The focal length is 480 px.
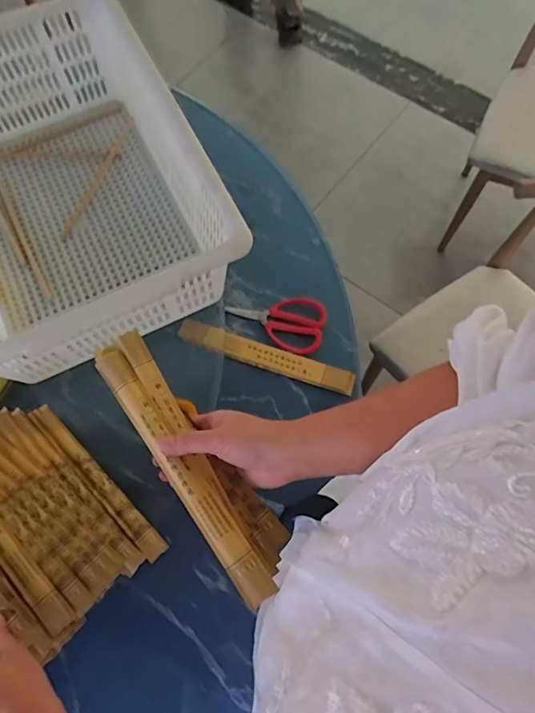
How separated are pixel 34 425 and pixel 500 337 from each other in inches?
22.90

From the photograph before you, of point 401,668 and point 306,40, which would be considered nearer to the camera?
point 401,668

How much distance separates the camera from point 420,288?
1.662m

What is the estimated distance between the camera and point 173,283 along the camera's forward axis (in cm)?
57.1

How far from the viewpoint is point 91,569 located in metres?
0.557

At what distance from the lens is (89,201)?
0.801 m

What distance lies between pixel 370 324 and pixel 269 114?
3.115 feet

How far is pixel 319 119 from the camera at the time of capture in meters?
1.757

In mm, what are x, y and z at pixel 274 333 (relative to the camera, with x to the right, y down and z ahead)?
(10, -35, 739)

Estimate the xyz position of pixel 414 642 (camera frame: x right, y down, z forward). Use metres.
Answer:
(0.067, 0.130, 0.219)

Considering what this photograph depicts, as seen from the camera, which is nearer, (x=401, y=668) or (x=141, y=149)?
(x=401, y=668)

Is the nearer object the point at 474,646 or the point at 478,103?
the point at 474,646

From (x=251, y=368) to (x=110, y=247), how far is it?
0.985 feet

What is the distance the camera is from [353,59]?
2.100 m

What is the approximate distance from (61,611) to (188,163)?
564 millimetres

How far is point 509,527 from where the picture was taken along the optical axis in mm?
218

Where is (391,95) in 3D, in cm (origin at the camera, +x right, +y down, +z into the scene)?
(54.2, -114.2, 210.0)

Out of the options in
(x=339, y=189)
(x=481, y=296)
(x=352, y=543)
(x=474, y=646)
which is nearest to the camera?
(x=474, y=646)

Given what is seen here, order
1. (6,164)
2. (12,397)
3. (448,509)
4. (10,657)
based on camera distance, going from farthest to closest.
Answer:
1. (6,164)
2. (12,397)
3. (10,657)
4. (448,509)

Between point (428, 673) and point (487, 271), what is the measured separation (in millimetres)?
1087

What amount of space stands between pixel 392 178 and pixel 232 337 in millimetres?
1258

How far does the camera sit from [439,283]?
1665mm

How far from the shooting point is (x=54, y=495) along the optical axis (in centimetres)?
59.0
